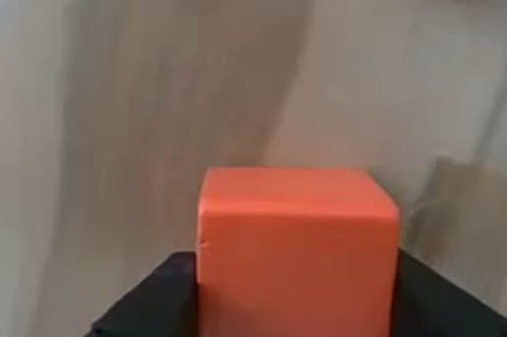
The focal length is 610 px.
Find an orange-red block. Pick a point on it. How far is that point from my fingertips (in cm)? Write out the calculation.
Where the fingertips would meet: pixel (287, 284), depth ≈ 11.0 cm
Orange-red block: pixel (295, 222), depth ≈ 9.2 cm
Ahead = object depth - fingertip depth = 9.2 - 11.0 = -1.8 cm
Right of the fingertips ≈ 0.0 cm
Down from the fingertips ≈ -1.2 cm
Distance = sqrt(ahead^2 + right^2 + down^2) = sqrt((-1.8)^2 + 0.0^2 + (-1.2)^2) = 2.2 cm
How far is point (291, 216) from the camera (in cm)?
9.2
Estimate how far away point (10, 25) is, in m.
0.113
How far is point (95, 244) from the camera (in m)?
0.122
